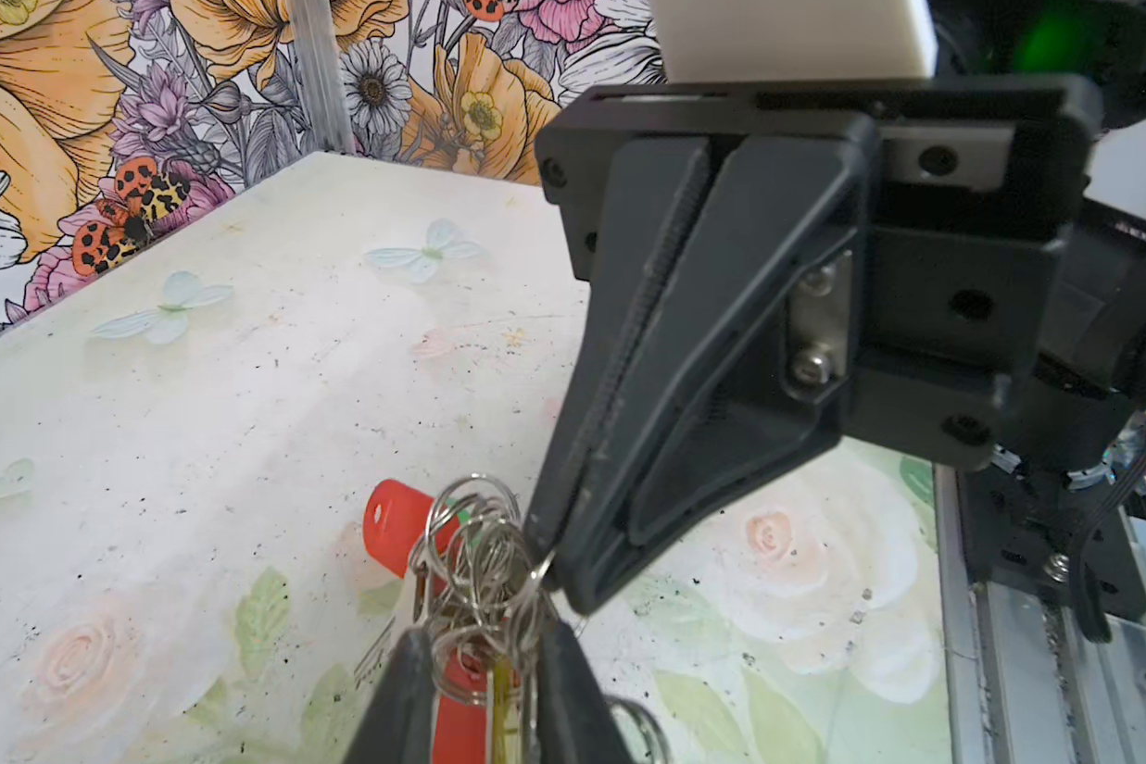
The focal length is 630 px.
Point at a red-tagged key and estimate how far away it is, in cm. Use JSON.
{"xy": [395, 519], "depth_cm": 37.2}
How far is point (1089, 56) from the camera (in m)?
0.165
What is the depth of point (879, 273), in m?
0.122
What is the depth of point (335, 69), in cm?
86.7
